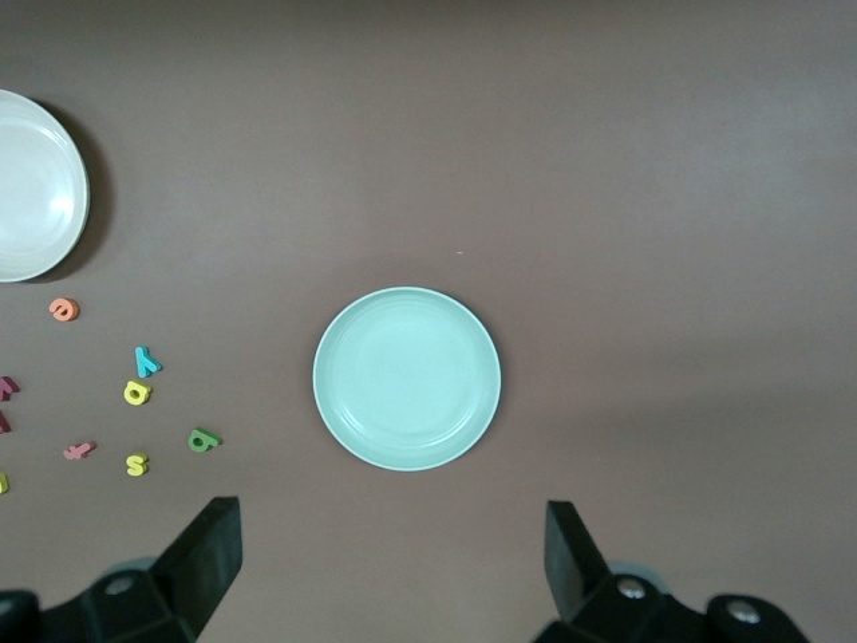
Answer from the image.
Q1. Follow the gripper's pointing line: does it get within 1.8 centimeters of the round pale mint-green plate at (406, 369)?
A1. no

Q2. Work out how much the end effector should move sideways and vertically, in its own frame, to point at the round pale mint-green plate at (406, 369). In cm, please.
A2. left by 1.3 centimeters, then down by 3.7 centimeters

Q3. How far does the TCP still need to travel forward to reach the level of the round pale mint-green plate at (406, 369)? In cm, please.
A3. 40.2 centimeters

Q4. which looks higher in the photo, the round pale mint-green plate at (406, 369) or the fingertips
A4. the round pale mint-green plate at (406, 369)

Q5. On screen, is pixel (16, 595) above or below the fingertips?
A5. below

